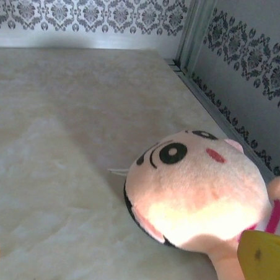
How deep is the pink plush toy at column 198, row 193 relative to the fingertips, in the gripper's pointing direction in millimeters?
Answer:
~66 millimetres
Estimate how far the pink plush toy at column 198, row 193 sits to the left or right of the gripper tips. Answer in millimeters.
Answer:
54 millimetres to the right
